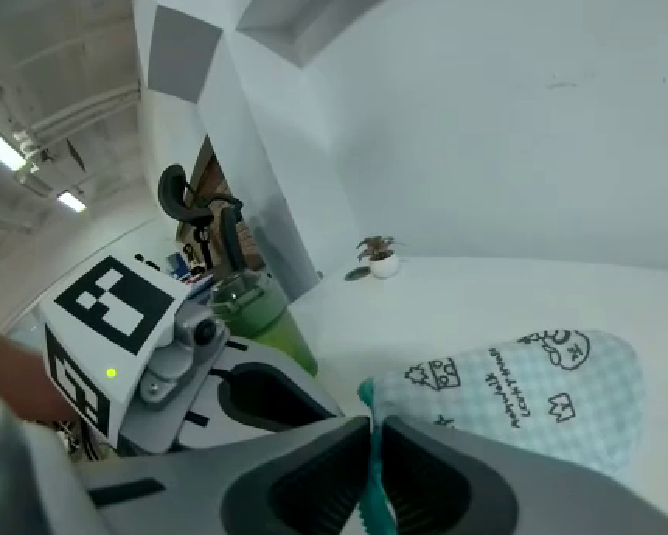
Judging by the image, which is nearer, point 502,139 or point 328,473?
point 328,473

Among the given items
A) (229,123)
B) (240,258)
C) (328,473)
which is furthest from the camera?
(229,123)

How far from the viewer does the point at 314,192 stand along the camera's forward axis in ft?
2.167

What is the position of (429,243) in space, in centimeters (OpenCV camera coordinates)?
(23.9, -6.6, 56.3)

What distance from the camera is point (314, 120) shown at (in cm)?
64.2

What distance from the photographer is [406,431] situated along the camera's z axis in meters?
0.074

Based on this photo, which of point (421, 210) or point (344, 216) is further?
point (344, 216)

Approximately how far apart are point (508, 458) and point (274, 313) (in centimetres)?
23.0

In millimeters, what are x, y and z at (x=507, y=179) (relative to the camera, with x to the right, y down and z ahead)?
(312, -177, 357)

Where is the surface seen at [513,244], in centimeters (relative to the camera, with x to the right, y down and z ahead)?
(36.1, -5.7, 39.5)

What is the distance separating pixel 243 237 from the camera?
5.670 ft

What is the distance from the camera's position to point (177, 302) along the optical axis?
13.8 cm

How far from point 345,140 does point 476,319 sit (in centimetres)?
56.5

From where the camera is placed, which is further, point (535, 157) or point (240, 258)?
point (240, 258)

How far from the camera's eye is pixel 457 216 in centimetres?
47.2

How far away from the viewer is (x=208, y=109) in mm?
736

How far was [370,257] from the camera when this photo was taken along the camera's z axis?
1.550 ft

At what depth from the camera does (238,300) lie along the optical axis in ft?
0.753

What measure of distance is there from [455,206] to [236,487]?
54.5 cm

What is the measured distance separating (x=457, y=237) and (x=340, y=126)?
0.422m

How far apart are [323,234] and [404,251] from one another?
234 millimetres

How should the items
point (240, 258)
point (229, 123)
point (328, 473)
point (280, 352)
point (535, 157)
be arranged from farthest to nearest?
point (229, 123), point (240, 258), point (535, 157), point (280, 352), point (328, 473)
